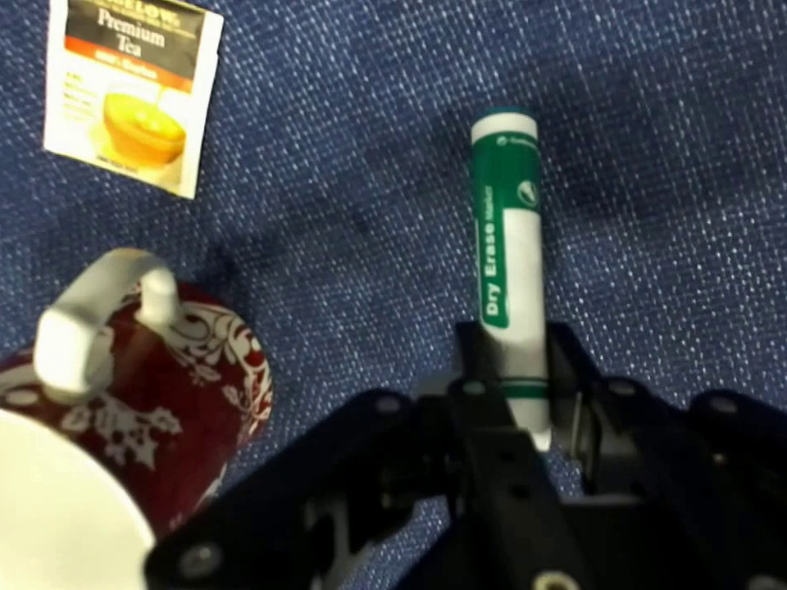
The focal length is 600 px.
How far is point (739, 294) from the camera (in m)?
0.209
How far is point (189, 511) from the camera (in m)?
0.187
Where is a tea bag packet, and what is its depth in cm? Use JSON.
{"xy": [132, 47], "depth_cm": 20.3}
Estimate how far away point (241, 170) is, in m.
0.216
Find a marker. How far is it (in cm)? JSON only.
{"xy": [504, 133], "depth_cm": 17.1}
